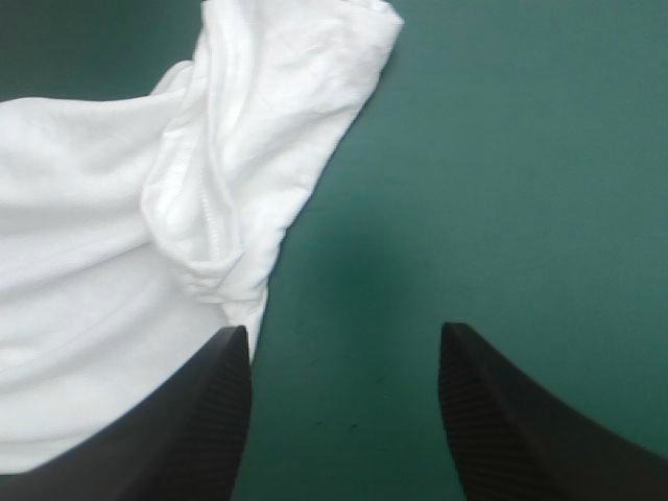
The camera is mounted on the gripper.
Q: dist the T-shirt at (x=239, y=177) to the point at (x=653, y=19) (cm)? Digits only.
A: 25.1
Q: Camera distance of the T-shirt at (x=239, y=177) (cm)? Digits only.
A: 29.3
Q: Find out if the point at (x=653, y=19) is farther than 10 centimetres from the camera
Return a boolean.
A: true
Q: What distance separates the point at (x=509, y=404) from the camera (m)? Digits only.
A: 0.083
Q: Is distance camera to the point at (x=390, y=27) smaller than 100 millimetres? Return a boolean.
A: false
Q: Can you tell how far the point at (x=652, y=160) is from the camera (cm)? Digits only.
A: 29.1
